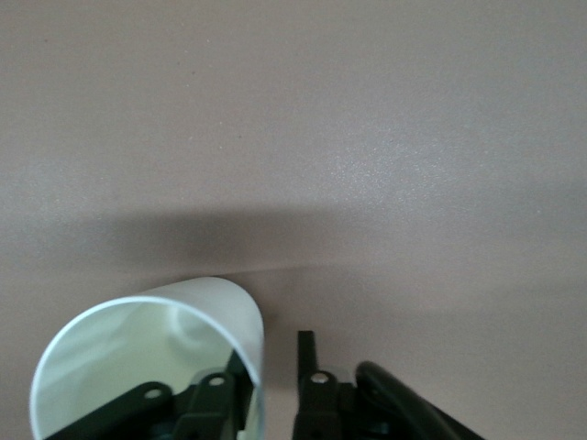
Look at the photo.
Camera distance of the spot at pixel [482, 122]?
183mm

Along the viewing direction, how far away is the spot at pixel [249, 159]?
189mm

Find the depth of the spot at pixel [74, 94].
191mm

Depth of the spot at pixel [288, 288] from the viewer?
191mm

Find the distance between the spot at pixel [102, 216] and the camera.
194mm

